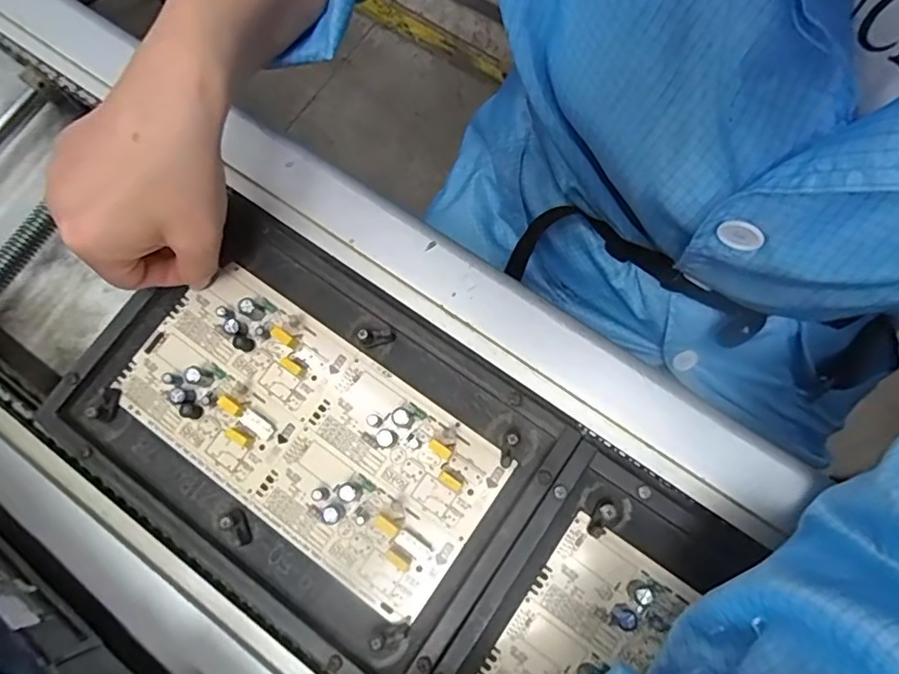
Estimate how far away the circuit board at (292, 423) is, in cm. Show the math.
Edges: (156, 327), (462, 551)
Real size: about 21.1 cm
Size in the image = sqrt((462 - 156)^2 + (551 - 327)^2) = 379 px
Focal length: about 550 px
Distance from the camera = focal length * real size / size in the image = 550 * 21.1 / 379 = 30.6 cm
